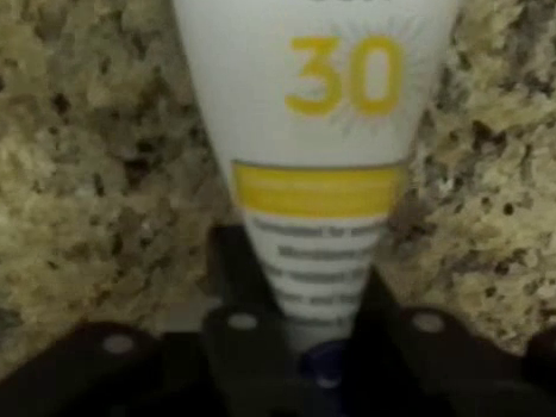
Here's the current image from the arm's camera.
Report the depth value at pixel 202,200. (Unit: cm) roughly 21.8 cm
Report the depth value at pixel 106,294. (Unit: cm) roughly 21.9 cm
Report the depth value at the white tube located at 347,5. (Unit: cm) roughly 13.4 cm
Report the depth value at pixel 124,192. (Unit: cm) roughly 21.0 cm
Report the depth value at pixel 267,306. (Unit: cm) roughly 13.6 cm
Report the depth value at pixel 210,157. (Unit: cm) roughly 21.5 cm
